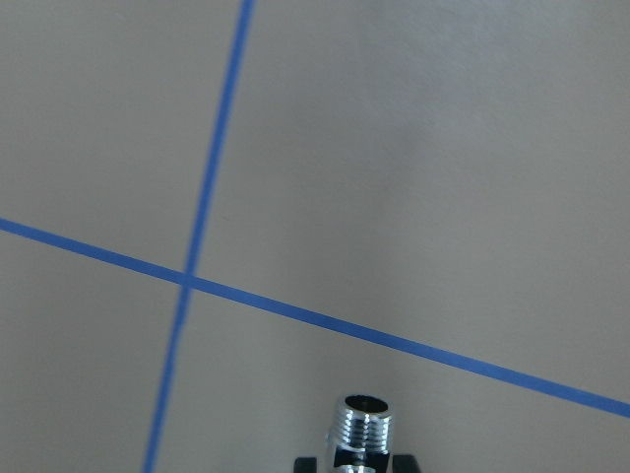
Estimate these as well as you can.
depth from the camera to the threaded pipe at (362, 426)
~15.3cm
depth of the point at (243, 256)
~36.1cm
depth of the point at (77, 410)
~39.4cm
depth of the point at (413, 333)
~34.4cm
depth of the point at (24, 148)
~38.5cm
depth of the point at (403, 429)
~35.0cm
